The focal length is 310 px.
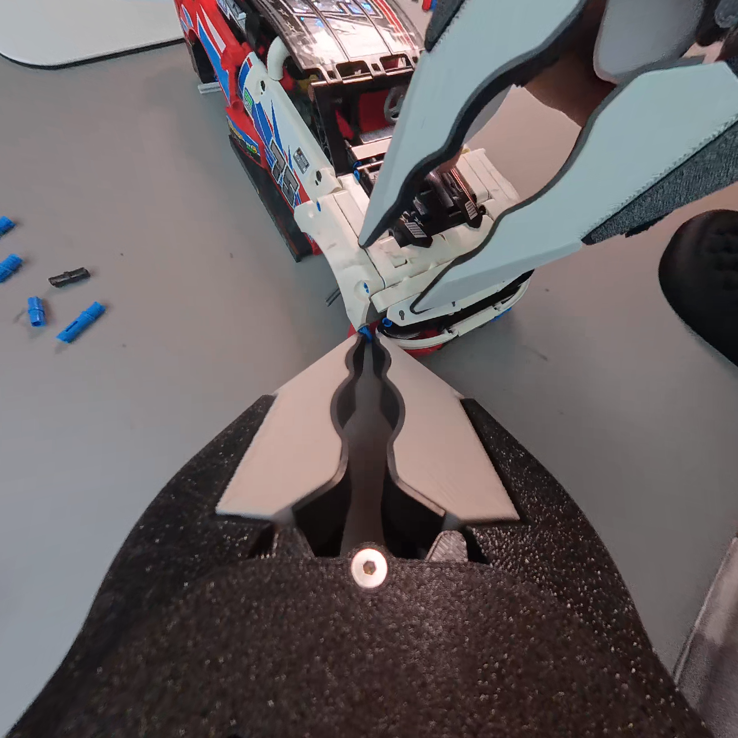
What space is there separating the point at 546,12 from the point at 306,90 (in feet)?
0.40

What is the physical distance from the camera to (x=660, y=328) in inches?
8.76

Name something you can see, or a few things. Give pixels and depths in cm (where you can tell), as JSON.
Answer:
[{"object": "black pin", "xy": [68, 276], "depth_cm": 15.7}, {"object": "small blue pin", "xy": [365, 333]}]

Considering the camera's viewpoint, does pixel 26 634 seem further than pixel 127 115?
No

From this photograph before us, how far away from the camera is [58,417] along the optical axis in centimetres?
14.2

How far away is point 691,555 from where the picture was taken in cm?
17.5

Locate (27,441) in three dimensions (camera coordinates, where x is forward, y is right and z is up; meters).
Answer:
(0.137, -0.151, -0.032)

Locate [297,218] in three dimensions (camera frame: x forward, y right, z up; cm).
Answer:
(16.1, -3.7, 7.8)

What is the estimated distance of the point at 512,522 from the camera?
6.3 centimetres

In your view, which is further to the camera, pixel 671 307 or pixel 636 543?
pixel 671 307

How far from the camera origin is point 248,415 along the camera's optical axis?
3.49 inches

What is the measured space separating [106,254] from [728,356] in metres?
0.41

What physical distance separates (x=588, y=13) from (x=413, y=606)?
166mm

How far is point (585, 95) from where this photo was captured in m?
0.12

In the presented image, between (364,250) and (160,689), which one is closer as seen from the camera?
(160,689)

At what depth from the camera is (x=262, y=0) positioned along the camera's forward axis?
0.469 feet

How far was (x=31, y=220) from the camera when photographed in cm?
16.6

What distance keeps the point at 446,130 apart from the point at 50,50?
0.28m
